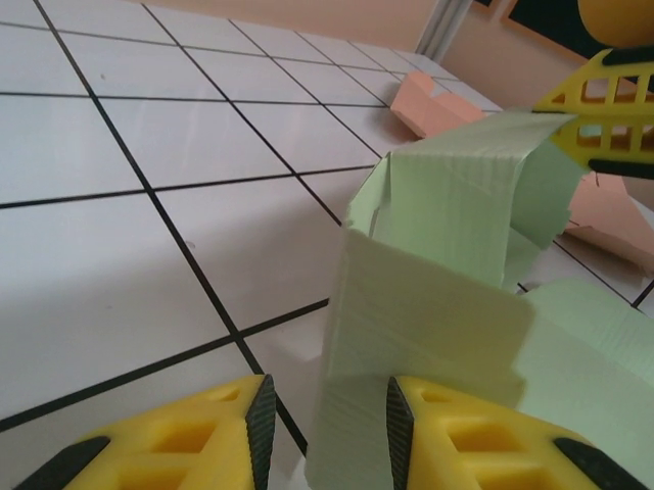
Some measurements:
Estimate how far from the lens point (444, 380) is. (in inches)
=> 3.3 in
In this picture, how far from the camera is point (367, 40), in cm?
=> 67.4 cm
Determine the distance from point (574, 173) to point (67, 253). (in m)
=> 0.246 m
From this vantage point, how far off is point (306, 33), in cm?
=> 55.4 cm
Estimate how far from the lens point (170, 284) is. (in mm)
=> 177 mm
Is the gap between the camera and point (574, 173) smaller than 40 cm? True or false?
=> true
